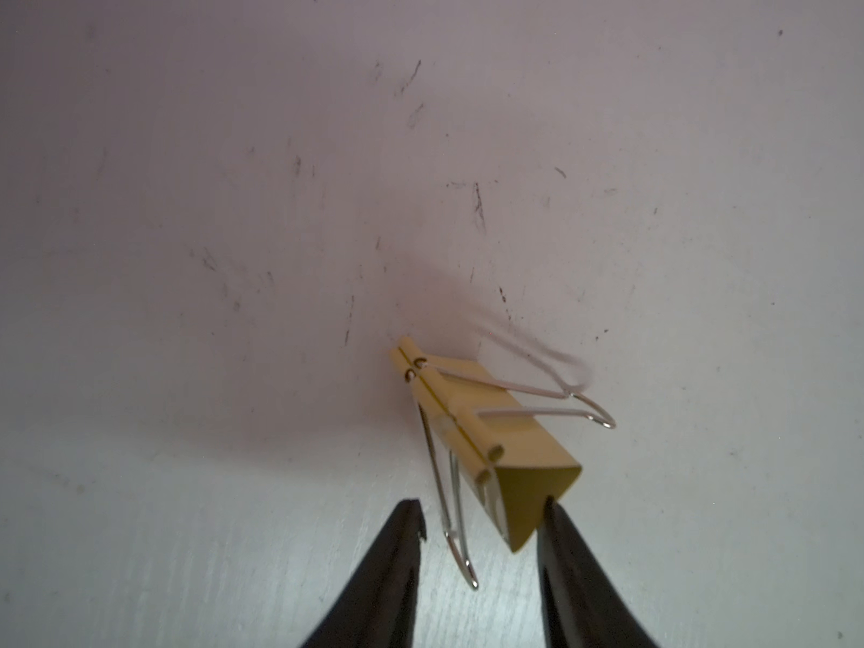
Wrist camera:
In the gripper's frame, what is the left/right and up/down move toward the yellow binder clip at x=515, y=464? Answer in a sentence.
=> Shift 1.0 cm right and 1.7 cm up.
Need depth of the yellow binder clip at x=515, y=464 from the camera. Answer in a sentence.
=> It's roughly 9.0 cm from the lens.
